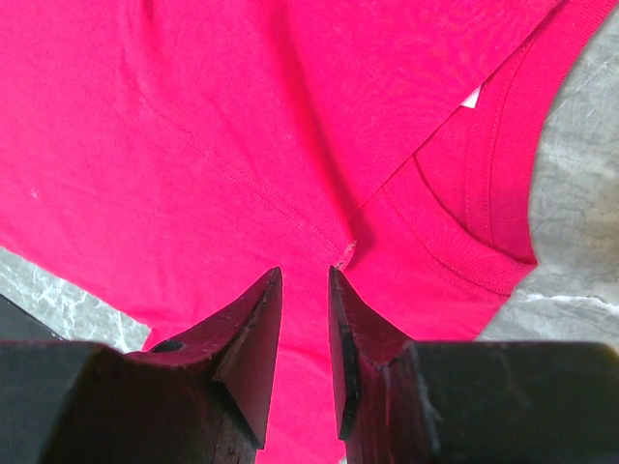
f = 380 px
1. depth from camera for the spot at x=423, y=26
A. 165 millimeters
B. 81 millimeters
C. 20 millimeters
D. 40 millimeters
A
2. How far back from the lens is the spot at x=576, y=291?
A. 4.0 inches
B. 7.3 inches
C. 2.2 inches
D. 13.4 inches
B
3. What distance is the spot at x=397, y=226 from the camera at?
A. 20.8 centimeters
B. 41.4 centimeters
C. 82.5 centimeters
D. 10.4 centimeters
A
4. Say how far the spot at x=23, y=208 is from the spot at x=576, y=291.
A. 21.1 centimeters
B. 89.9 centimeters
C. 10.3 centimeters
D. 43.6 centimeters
D
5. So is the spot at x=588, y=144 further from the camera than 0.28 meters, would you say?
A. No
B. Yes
A
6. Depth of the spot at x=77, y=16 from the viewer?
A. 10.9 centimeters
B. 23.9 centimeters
B
